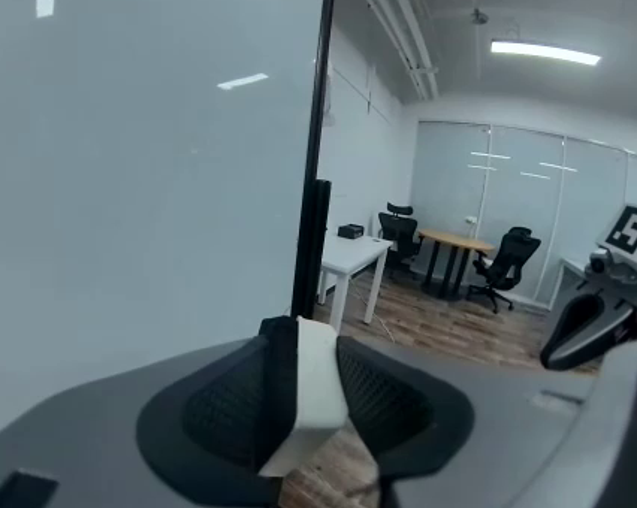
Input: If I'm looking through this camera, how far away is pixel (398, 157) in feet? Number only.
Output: 11.2
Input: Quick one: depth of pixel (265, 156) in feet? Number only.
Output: 0.6
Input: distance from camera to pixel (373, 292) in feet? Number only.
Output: 6.6
